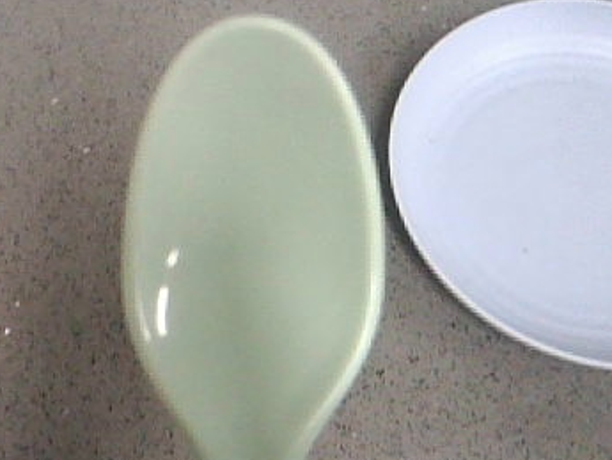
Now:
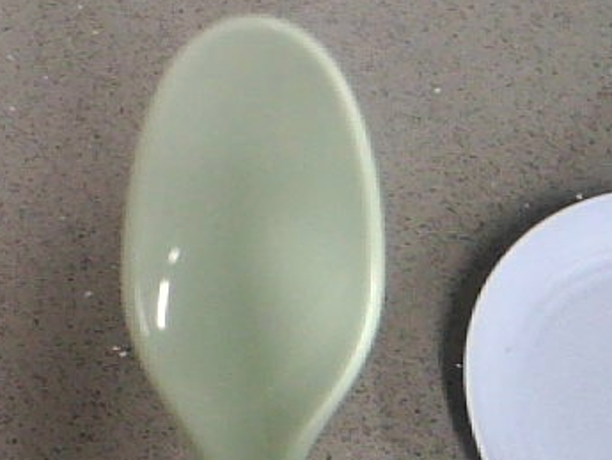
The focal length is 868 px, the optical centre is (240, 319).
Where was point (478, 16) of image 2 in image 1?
out of view
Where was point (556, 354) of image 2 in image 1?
[475, 144]
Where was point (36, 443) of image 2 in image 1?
[7, 222]
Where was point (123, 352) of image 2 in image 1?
[86, 148]
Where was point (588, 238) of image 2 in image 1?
[505, 45]
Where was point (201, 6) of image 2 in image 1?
out of view
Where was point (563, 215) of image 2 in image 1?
[482, 23]
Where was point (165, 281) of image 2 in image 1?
moved
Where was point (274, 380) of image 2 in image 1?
moved
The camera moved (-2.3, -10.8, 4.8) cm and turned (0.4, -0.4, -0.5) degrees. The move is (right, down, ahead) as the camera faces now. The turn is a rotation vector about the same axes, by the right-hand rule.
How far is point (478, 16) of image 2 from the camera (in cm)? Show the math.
Match in image 1: out of view, so can't triangulate
Depth by eye: about 53.2 cm
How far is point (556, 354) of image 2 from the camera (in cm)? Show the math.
Match in image 1: (475, 144)
Lens distortion: small
Corrected for the turn = (475, 144) rotated by (-0.4, 0.4, 0.5) degrees = (483, 152)
Disparity in y = 152 - 354 = -202 px
Pixels from centre = 152 - 319 = -167 px
Depth = (focal length * move down - pixels from centre * move ahead) / disparity = (868 * (-10.8) - (-167) * 4.8) / (-202) = (-9374.4 - (-801.6)) / (-202) = -8572.8 / (-202) = 42.4 cm
